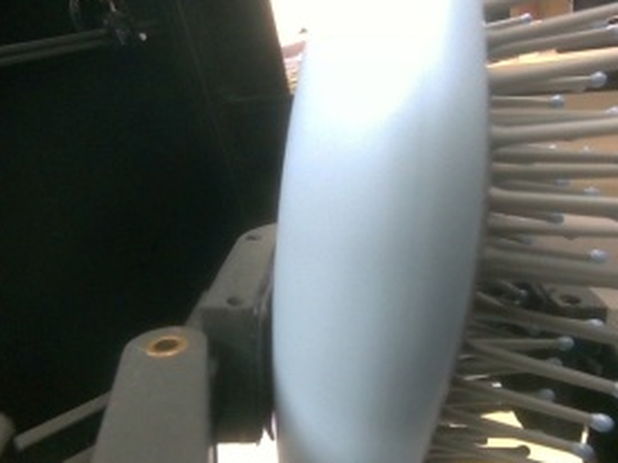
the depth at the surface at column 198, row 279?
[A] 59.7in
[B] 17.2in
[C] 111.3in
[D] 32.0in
A
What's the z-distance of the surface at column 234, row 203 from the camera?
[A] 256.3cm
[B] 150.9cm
B
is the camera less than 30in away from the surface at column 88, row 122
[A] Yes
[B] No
B
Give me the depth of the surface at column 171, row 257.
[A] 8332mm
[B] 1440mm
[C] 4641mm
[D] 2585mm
B
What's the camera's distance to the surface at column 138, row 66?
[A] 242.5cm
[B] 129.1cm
B
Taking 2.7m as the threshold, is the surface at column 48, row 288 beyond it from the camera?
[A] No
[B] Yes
A
